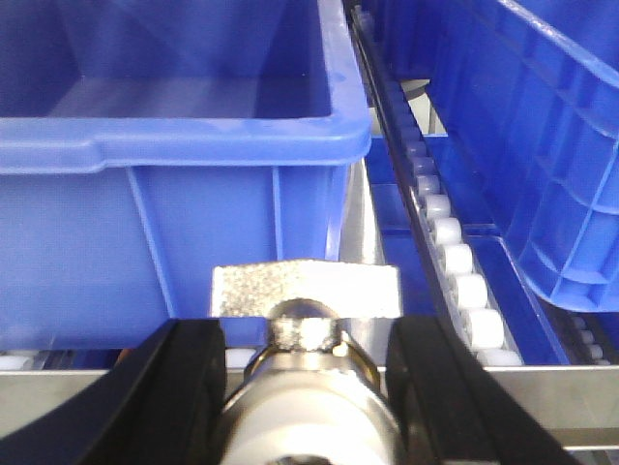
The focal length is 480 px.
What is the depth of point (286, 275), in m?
0.11
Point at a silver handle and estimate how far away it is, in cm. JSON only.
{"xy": [305, 288], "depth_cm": 11.0}
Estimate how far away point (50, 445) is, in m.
0.07
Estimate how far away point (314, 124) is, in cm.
21.5
